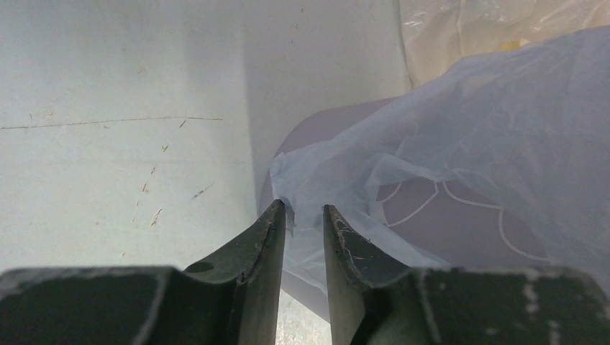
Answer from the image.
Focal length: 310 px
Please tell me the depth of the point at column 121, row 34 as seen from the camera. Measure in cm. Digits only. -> 16.9
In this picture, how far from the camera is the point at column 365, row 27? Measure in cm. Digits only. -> 31.8
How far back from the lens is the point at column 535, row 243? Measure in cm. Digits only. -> 11.2
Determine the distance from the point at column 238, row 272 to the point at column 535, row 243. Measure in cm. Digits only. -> 10.8
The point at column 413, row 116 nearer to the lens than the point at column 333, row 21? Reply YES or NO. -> YES.
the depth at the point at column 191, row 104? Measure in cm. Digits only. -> 20.0
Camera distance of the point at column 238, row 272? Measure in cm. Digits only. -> 7.0
